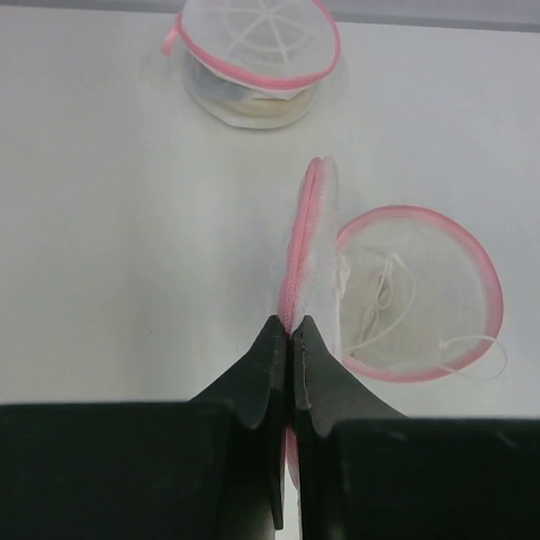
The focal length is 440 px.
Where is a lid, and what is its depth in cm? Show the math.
Pixel: (261, 44)
Edge pixels: (163, 45), (340, 45)
Size in pixels = 340 − 163 = 177 px
Physical size ≈ 18.8 cm
Depth = focal length × physical size ÷ size in pixels = 440 × 18.8 ÷ 177 = 46.7 cm
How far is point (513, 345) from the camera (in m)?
0.499
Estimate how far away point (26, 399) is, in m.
0.388
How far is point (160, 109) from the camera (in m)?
0.502
